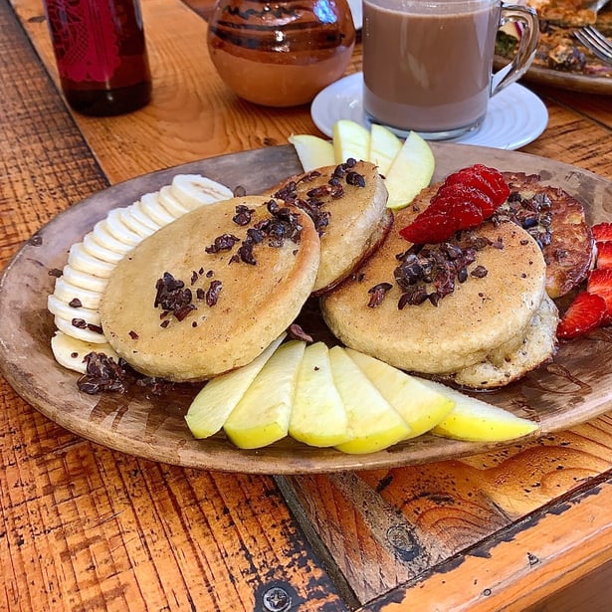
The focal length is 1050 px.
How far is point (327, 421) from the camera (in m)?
0.437
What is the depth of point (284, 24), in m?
0.676
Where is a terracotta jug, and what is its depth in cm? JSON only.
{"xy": [280, 21], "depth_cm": 67.6}
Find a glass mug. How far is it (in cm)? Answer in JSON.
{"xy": [436, 50], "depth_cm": 64.4}
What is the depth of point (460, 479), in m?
0.454
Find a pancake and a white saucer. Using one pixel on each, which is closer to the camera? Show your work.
Pancake: at (452, 313), depth ≈ 47.3 cm
White saucer: at (495, 130), depth ≈ 67.3 cm
Comparison: 47.3 < 67.3
Answer: pancake
